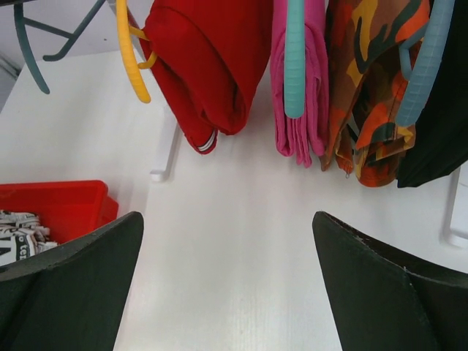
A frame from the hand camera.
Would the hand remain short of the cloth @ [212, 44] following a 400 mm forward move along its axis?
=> no
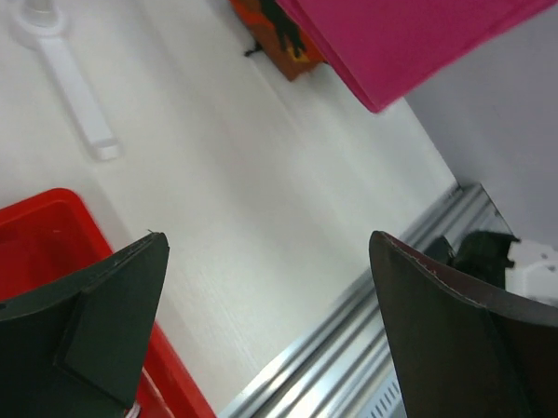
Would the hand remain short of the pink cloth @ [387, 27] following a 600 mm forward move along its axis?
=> no
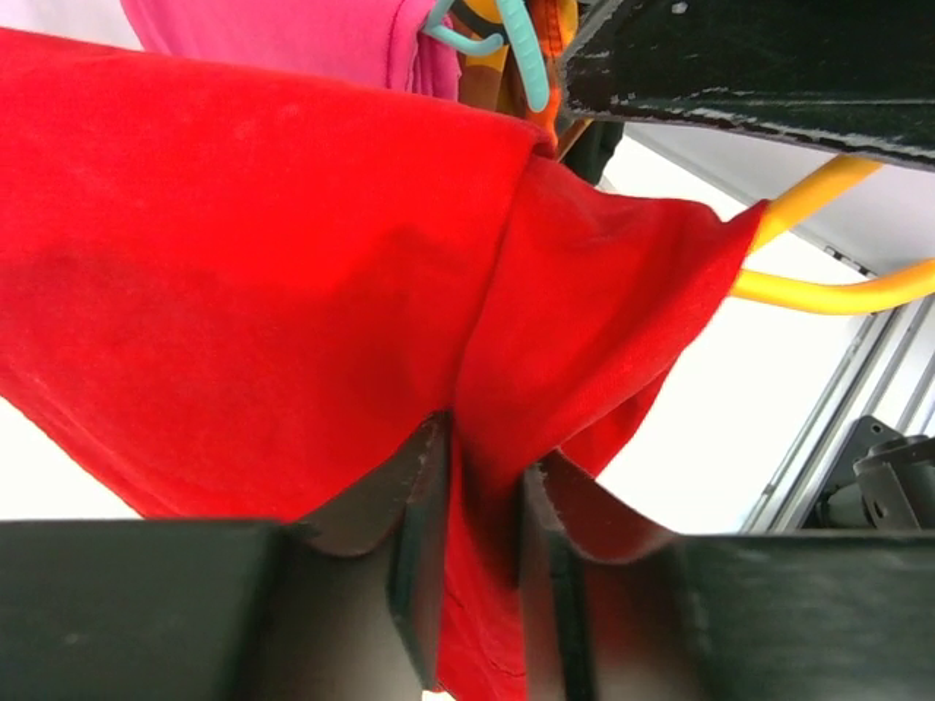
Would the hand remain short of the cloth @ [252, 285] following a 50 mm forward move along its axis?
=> no
